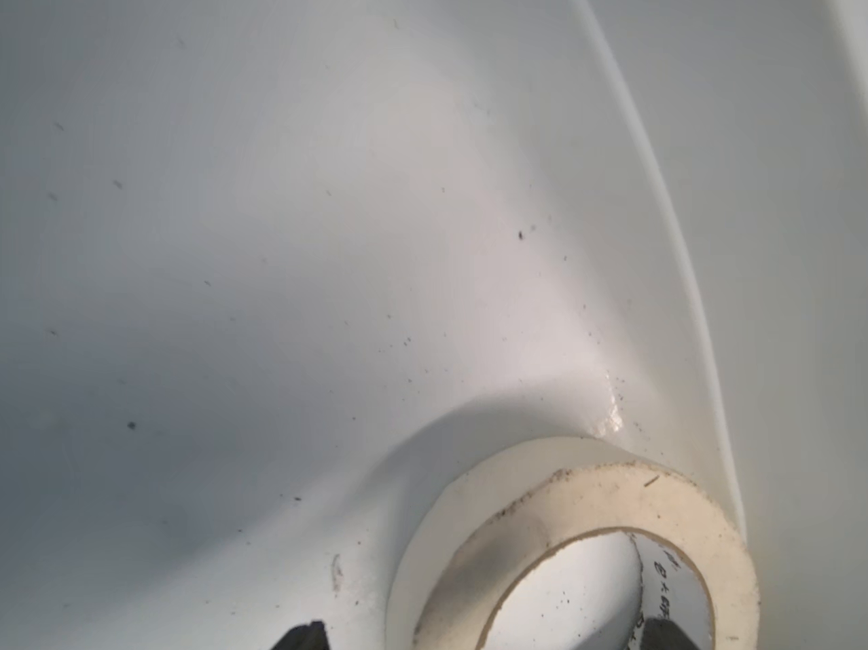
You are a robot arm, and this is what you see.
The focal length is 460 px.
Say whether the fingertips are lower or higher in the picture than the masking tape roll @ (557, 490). lower
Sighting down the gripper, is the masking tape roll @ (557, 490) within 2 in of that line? yes
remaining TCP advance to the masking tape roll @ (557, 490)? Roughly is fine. 1 in
